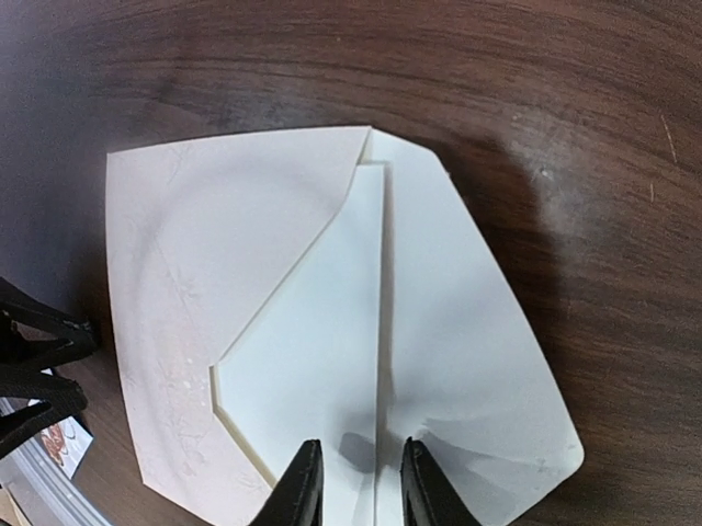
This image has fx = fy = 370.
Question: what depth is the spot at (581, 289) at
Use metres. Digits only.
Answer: 0.075

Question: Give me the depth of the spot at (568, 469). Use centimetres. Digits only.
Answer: 7.9

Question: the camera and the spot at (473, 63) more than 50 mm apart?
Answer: Yes.

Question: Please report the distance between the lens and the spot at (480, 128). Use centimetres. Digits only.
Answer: 7.8

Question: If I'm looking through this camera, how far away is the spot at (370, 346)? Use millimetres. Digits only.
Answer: 92

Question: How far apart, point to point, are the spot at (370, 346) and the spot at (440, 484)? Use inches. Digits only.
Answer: 1.5

